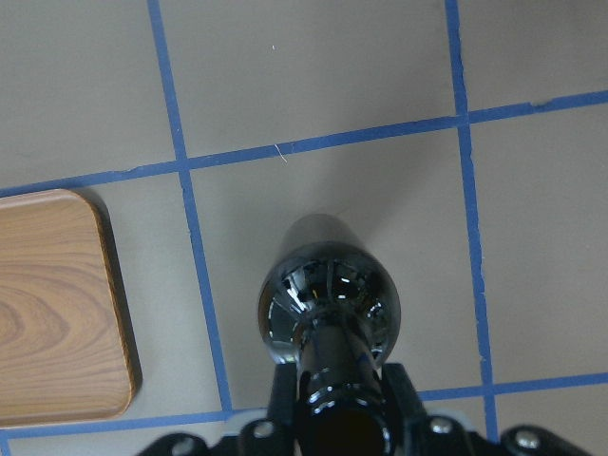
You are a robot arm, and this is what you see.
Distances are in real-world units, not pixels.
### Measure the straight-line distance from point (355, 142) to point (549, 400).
28.9 cm

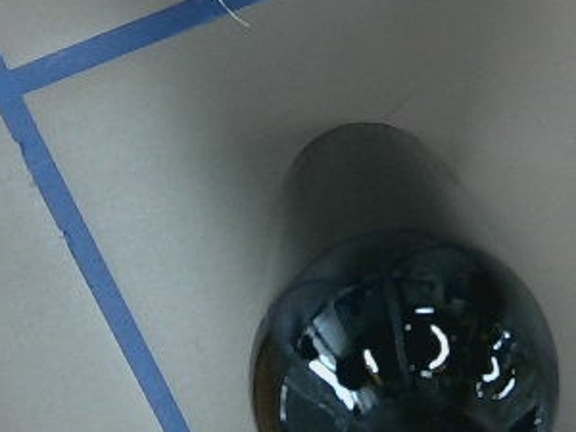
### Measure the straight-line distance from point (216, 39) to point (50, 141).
7.3 cm

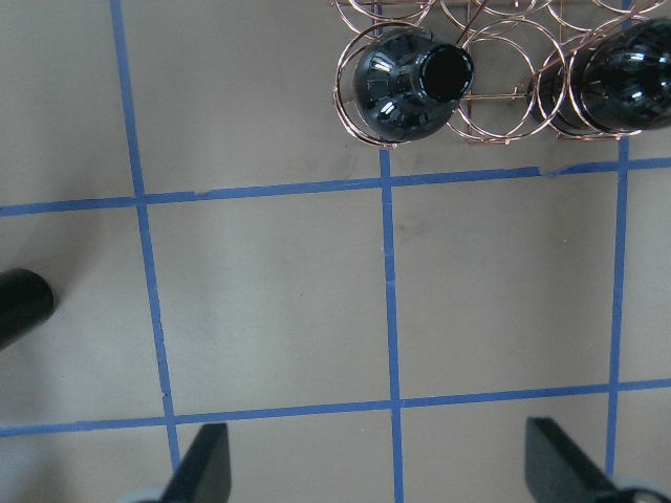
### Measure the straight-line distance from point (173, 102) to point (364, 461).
42.6 cm

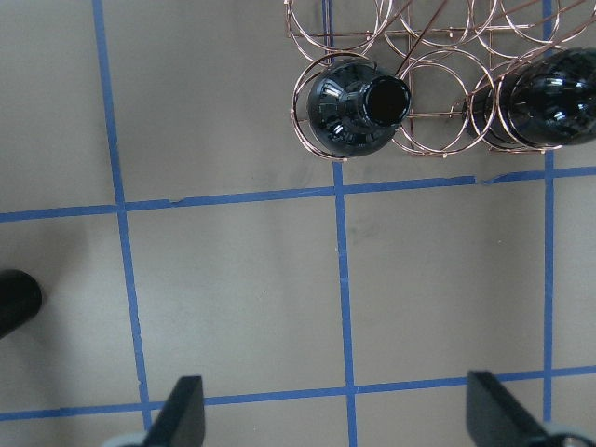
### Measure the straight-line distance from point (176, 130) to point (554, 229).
44.0 cm

